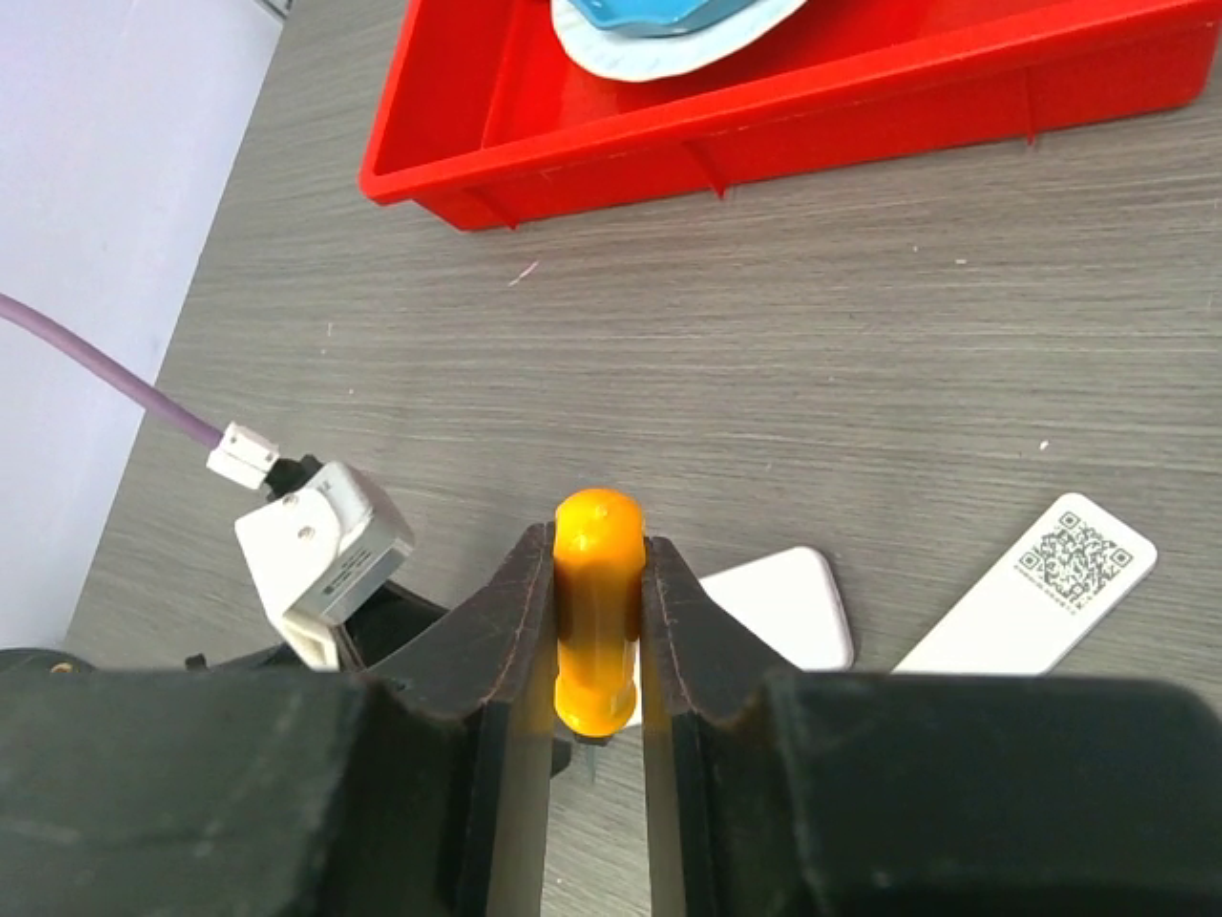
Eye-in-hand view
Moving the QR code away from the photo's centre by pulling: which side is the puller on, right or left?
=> right
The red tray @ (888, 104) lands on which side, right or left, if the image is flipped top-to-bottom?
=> right
